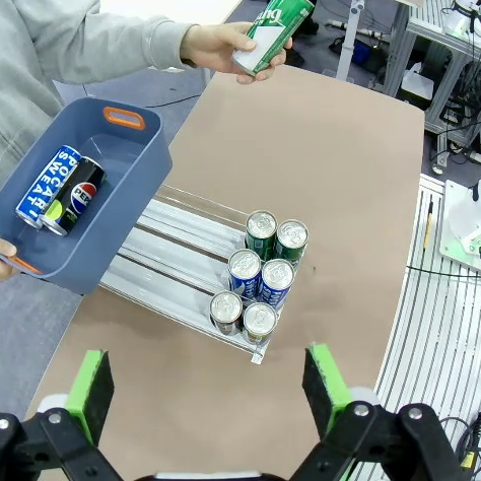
Find the distance between the blue-and-white can at (x=59, y=168) and the camera.
That's 21.5 inches.
As seen in the photo, which lies farther from the camera: the black can at (x=70, y=202) or the blue bin?
It's the blue bin.
Figure out the length of the black can at (x=70, y=202).
It comes to about 4.9 inches.
Can you estimate how far the black can at (x=70, y=202) is from the blue bin at (x=120, y=135)?
Roughly 6.4 inches in a straight line.
